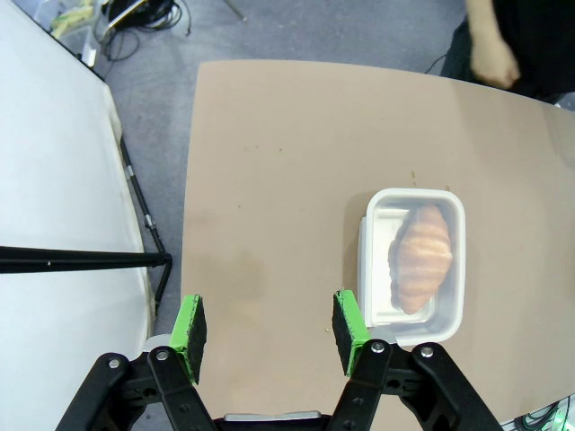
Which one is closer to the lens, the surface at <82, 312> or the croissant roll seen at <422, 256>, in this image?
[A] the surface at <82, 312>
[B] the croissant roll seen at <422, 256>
B
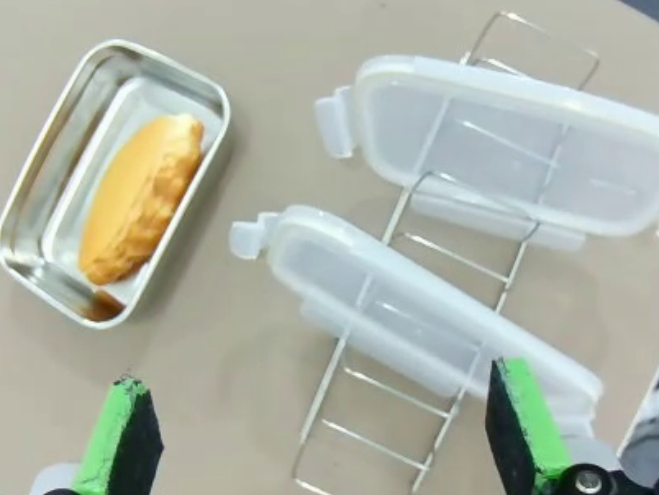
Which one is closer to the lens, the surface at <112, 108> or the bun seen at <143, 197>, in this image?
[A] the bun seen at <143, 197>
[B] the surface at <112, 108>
A
